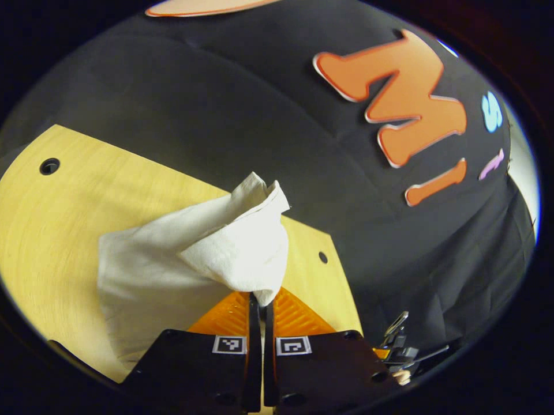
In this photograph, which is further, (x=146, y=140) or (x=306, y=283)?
(x=306, y=283)

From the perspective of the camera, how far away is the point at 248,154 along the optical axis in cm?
36.4

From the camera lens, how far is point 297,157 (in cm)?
37.9

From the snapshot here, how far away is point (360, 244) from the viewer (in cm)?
77.7

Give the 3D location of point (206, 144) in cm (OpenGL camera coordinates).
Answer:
(-13.8, 14.3, -32.8)

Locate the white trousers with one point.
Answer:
(193,259)

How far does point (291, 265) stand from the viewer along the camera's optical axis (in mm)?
491

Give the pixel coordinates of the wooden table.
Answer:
[60,207]

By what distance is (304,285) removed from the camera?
1.530 feet

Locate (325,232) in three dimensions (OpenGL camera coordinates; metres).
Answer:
(0.198, -0.114, -0.721)

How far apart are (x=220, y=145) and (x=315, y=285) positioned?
19.22 inches

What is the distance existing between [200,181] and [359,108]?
0.409m

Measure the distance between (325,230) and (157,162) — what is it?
2.017 ft

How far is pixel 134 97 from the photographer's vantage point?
0.646ft

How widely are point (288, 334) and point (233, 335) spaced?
0.088 ft

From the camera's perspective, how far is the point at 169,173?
39.2cm

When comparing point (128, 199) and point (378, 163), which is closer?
point (128, 199)

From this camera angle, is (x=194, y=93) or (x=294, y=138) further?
(x=294, y=138)

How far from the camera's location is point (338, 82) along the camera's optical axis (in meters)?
0.234
